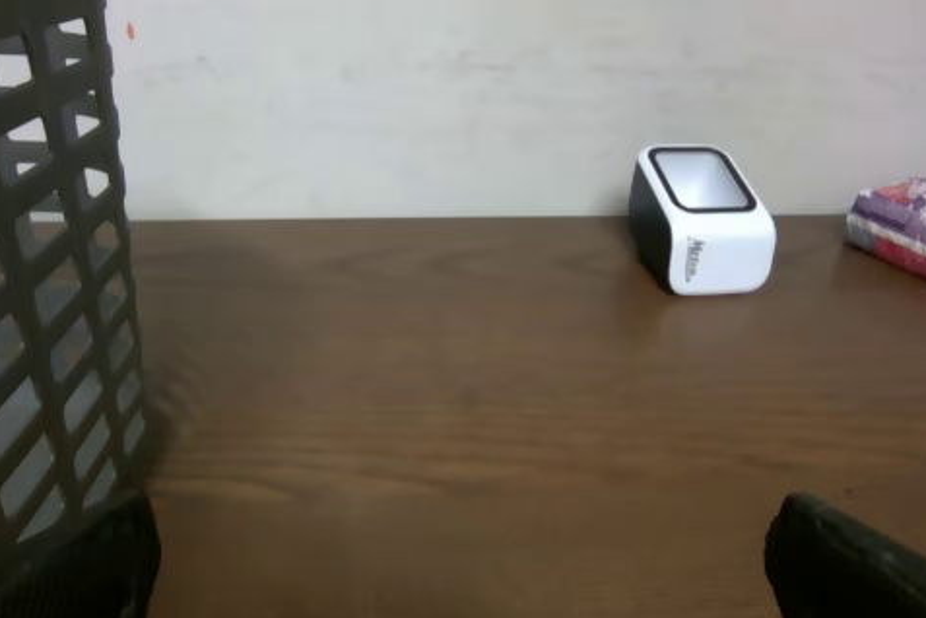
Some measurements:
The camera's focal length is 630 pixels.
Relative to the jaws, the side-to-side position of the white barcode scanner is 18.3 cm to the right.
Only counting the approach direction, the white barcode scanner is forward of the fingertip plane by 39.7 cm.
